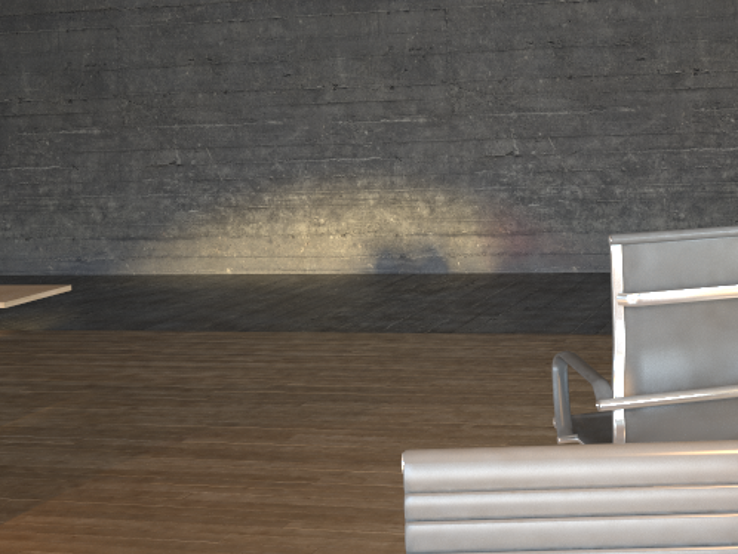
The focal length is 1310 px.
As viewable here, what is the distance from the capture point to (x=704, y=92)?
9778mm

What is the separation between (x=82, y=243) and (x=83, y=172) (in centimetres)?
62

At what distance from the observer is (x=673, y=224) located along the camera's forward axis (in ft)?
32.9

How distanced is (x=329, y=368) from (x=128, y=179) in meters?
5.32

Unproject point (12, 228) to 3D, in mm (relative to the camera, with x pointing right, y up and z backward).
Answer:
(-3140, 459, -12147)

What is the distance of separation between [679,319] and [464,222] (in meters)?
7.51

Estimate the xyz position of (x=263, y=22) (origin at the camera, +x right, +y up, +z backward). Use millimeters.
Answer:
(-905, 2130, -11018)

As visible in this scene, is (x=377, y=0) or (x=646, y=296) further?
(x=377, y=0)

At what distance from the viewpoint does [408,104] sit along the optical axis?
10.7 m

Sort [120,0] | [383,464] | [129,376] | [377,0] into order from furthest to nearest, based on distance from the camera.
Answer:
[120,0], [377,0], [129,376], [383,464]

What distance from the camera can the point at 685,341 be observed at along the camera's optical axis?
124 inches

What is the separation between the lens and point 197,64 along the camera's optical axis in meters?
11.3

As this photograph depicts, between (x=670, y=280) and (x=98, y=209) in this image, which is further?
(x=98, y=209)

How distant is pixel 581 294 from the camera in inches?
365

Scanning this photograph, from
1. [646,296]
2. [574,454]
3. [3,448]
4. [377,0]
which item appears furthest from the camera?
[377,0]

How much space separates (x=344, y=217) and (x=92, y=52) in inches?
108

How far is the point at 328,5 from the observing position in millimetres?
10787

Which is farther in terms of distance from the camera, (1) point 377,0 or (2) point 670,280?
(1) point 377,0

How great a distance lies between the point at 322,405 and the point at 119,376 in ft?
4.58

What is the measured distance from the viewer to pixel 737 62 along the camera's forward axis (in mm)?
9657

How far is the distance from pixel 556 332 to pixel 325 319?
1703mm

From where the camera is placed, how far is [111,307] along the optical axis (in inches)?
391

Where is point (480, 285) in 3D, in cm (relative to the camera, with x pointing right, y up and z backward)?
(84, -6, -997)
